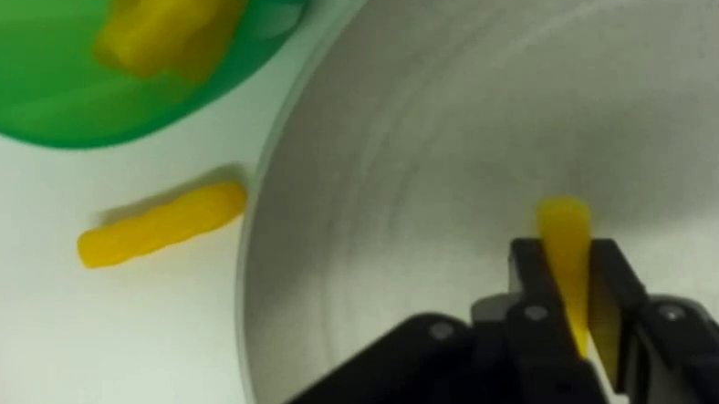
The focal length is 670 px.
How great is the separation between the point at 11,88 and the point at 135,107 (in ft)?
0.080

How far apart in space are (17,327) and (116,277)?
0.136 feet

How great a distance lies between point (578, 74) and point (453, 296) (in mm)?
74

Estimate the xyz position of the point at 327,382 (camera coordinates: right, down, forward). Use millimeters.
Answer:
(-5, 29, 108)

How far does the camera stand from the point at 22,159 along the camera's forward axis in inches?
8.84

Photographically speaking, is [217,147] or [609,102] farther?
[217,147]

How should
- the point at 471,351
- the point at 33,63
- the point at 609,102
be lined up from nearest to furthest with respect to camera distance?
the point at 471,351
the point at 33,63
the point at 609,102

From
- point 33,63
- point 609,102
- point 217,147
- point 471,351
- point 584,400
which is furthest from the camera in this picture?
point 217,147

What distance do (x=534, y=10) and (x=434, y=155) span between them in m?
0.047

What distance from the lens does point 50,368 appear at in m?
0.242

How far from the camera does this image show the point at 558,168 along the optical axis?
0.612ft

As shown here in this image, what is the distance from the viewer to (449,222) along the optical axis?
0.633ft

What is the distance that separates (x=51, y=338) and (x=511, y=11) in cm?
18.4

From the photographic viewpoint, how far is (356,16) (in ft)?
0.528

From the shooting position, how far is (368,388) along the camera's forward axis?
105 mm

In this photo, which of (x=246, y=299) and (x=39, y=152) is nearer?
(x=246, y=299)

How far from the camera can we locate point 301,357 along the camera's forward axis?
194 millimetres

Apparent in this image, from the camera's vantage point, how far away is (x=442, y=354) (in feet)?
0.371

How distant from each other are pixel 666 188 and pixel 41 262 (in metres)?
0.198

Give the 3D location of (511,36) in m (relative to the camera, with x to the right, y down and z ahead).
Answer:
(0.041, -0.044, 0.176)

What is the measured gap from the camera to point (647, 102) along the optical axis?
17.8cm

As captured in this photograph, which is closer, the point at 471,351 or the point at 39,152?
the point at 471,351

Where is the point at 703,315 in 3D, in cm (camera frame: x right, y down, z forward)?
(6.5, 2.2, 12.0)
